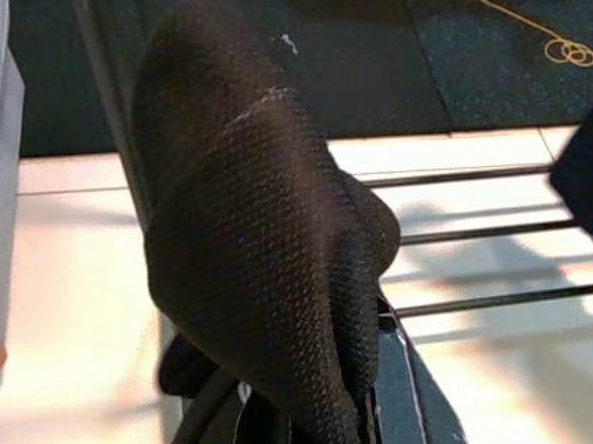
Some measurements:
[INFO] the garment near <262, 269>/the spot at pixel <496, 348> farther from lens: the spot at pixel <496, 348>
[INFO] camera depth of the spot at pixel <556, 48>: 47in
[INFO] the spot at pixel <497, 239> camera depth: 35in
